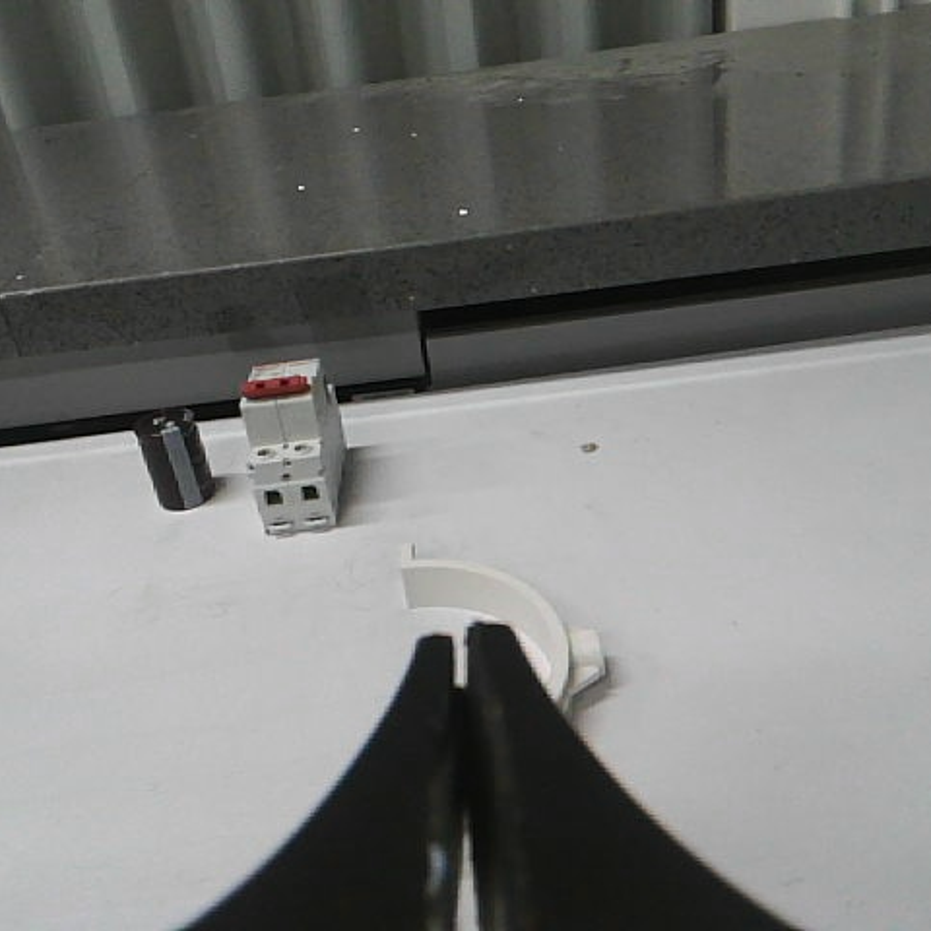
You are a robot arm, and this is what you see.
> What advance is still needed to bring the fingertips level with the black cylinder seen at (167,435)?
346 millimetres
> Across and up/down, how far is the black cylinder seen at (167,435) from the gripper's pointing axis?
149 millimetres left / 92 millimetres down
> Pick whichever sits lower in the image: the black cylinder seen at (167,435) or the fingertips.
the fingertips
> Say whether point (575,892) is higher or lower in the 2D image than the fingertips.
lower
